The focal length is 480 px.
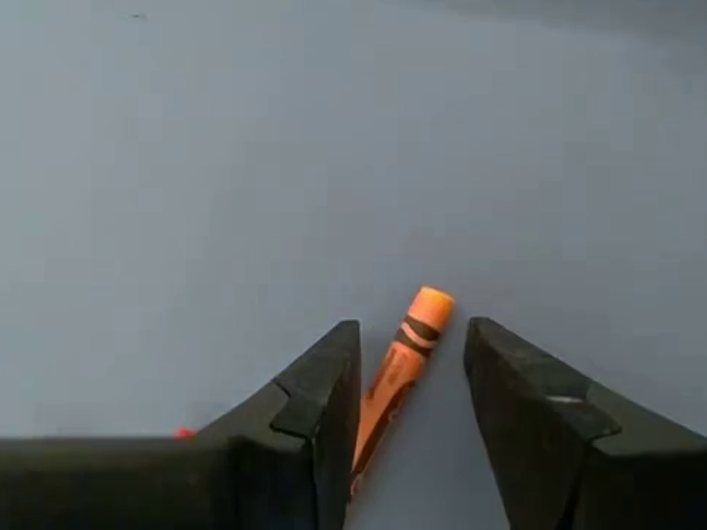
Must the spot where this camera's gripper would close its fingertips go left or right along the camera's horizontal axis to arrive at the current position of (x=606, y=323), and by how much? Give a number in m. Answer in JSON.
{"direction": "right", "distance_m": 0.041}

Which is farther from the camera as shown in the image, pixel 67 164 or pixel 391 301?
pixel 67 164

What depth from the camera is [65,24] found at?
161mm

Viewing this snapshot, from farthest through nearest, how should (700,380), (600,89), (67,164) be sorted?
(67,164), (600,89), (700,380)

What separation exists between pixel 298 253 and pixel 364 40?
0.064m

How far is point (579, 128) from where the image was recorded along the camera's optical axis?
11.5 cm

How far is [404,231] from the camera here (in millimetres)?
118

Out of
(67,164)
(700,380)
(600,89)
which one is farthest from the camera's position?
(67,164)

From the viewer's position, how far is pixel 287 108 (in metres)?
0.134

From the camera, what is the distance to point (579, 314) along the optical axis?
105mm

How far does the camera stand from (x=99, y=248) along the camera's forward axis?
0.443 feet

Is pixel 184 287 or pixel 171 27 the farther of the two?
pixel 171 27

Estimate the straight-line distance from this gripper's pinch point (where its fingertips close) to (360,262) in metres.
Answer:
0.025

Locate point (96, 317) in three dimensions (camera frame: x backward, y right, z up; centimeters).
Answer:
(-13.0, -6.8, -1.4)

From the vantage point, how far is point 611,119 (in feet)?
0.375

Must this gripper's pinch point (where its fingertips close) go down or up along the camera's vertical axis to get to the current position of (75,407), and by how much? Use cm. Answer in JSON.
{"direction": "down", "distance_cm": 1.8}

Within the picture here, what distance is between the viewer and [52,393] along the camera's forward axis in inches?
4.98

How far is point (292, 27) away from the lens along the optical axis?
0.141 m

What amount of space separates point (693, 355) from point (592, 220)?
3.6 centimetres

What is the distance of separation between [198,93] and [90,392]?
8.8cm

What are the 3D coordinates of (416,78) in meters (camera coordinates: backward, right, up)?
(-0.128, 0.017, 0.050)

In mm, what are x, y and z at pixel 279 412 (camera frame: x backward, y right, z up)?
(-64, -10, -20)

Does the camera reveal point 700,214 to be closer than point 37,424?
Yes

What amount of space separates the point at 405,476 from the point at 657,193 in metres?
0.086

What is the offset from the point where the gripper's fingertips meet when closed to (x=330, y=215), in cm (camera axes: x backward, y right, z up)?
(-1.5, -2.0, 3.1)

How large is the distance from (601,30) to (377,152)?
0.217 ft

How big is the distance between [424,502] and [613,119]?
10.0 cm
